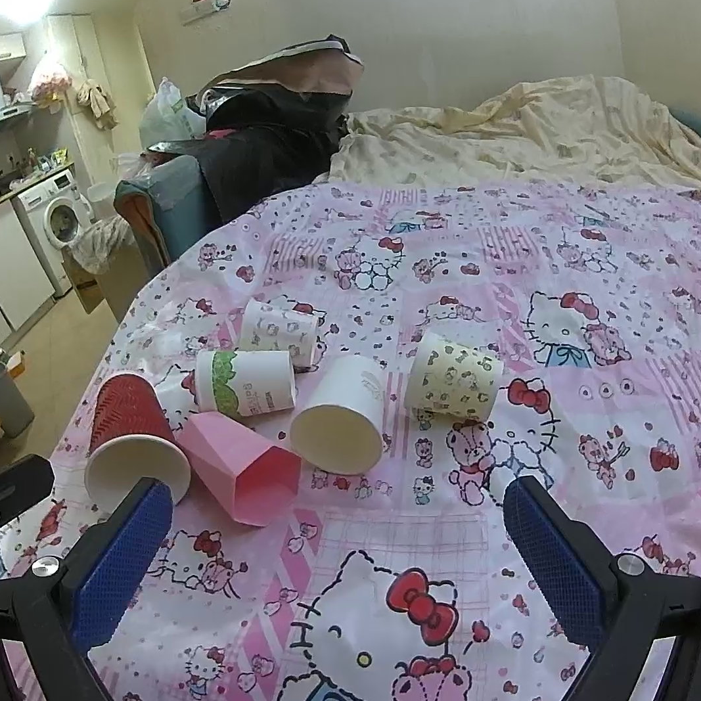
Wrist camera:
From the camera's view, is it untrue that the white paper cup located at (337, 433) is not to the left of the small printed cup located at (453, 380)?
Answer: yes
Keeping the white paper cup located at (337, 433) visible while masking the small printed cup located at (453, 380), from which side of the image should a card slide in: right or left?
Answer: right
